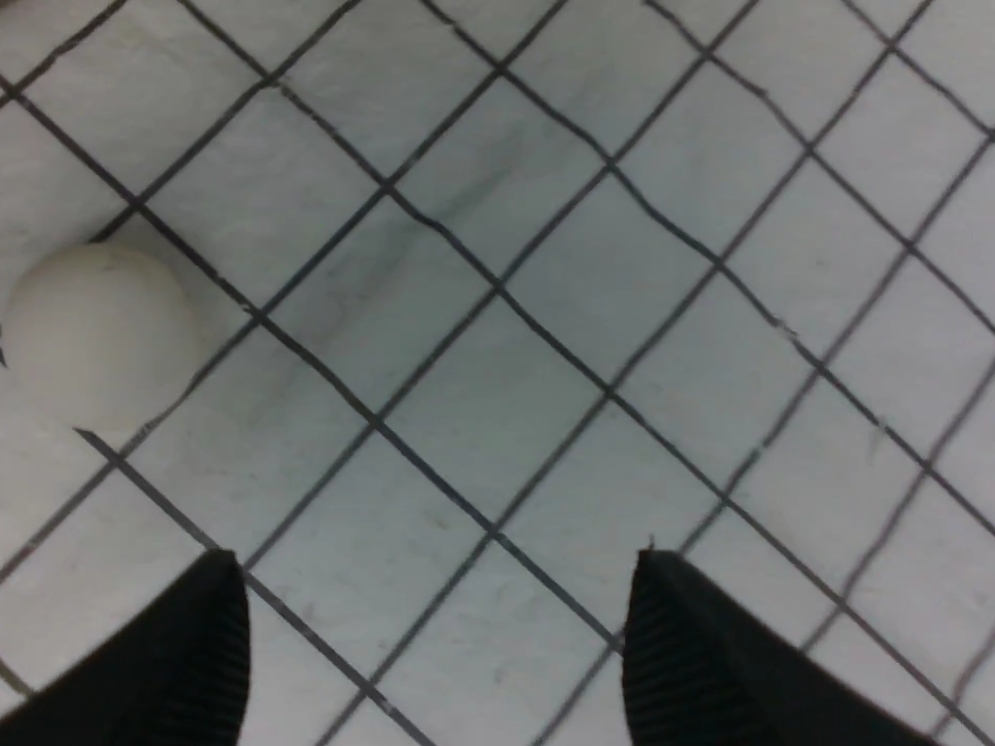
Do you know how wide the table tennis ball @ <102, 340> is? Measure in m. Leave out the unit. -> 0.039
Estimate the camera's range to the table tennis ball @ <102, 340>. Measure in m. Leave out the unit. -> 0.190
